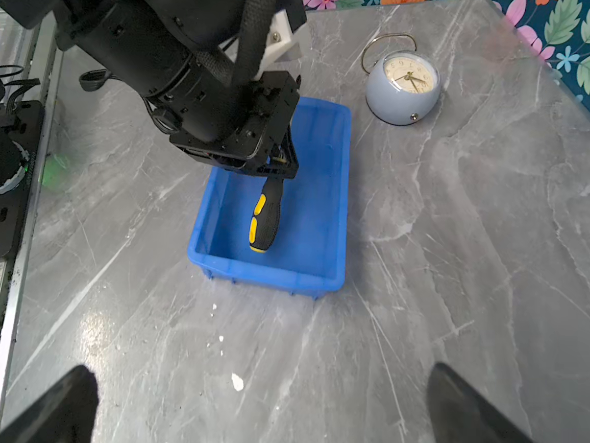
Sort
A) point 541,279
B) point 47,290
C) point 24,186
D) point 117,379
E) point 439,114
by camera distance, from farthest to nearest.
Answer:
point 439,114 → point 541,279 → point 24,186 → point 47,290 → point 117,379

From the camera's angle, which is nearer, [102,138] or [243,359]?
[243,359]

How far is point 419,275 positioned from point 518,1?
0.516 meters

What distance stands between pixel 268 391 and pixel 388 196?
0.748 feet

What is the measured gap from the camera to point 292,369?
0.314m

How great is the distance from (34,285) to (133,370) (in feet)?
0.416

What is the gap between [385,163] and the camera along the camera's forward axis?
0.424 m

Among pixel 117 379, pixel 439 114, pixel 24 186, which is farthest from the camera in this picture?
pixel 439 114

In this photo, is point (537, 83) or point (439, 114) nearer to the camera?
point (439, 114)

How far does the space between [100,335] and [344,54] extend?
0.462 meters

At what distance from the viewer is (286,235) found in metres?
0.366

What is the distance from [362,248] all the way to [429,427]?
0.489 ft

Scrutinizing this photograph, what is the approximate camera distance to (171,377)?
29.7 cm

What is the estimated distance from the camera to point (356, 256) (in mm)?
368

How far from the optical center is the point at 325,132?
0.396 meters

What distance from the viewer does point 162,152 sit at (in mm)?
392

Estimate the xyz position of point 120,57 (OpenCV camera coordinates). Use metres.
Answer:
(-0.093, -0.082, 0.167)

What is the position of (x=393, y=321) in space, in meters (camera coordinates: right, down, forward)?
(0.089, 0.084, 0.344)

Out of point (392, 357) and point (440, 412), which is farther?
point (392, 357)

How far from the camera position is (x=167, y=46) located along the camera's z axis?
0.575 feet

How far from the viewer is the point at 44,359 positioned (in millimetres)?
286

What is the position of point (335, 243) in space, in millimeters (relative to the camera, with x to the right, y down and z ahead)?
(35, 16, 318)

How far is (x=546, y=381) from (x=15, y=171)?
54.0 cm
